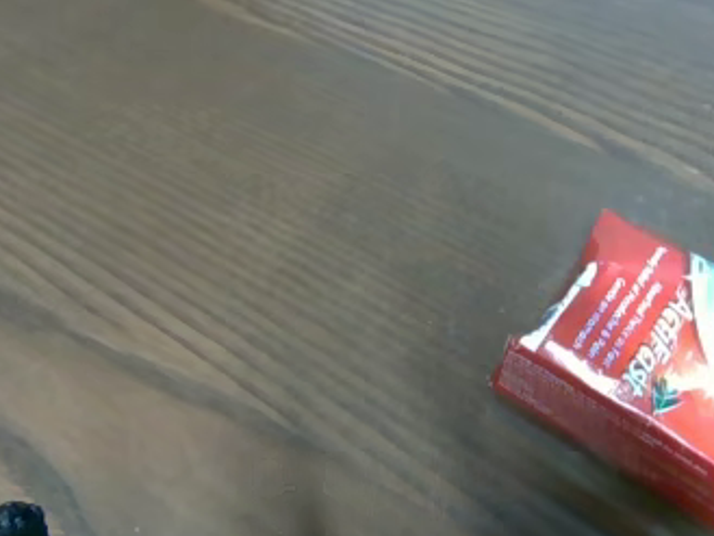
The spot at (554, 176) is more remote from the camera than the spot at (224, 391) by 2.5 inches.
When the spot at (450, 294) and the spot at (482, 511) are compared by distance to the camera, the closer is the spot at (482, 511).
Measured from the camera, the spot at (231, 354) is 9.6 inches away.
